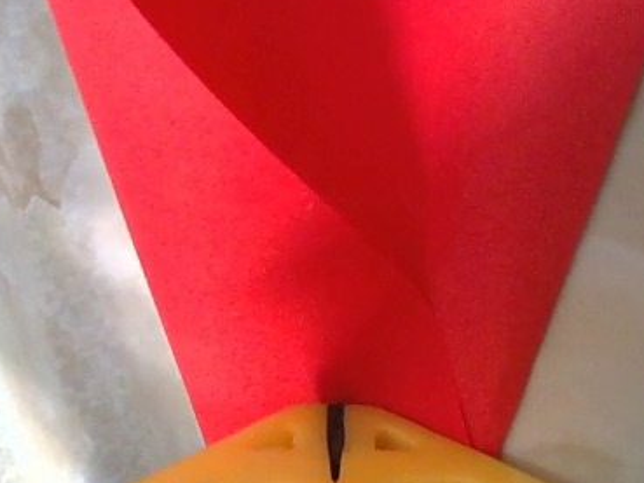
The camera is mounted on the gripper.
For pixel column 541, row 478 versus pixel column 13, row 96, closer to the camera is pixel column 541, row 478.
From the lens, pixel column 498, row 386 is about 0.076 m away.
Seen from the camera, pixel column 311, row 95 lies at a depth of 0.082 m.
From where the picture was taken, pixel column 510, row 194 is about 0.068 m away.
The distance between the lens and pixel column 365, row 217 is 0.082 m.
